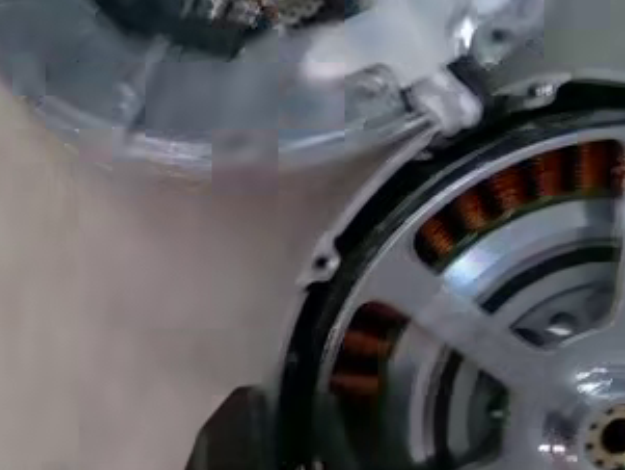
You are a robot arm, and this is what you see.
- Say whether the motor housing seen at (542, 186) is located less than 60 mm from the camera that shot this. Answer yes or no.
= No.
- what depth is the spoked rotor seen at (615, 431) at
[mm]
= 97
- Is the surface at (40, 283) less than 70 mm from the camera? Answer yes or no.
= No.
- Estimate the distance that separates the spoked rotor seen at (615, 431) and the motor housing seen at (542, 186). [mm]
= 29
